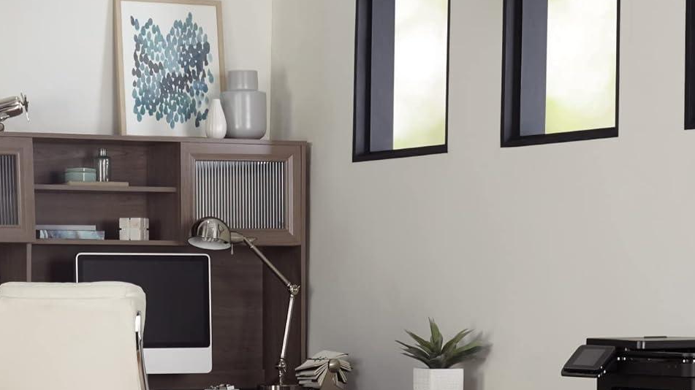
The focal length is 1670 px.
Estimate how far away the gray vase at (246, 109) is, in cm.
675.0
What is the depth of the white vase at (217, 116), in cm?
667.6
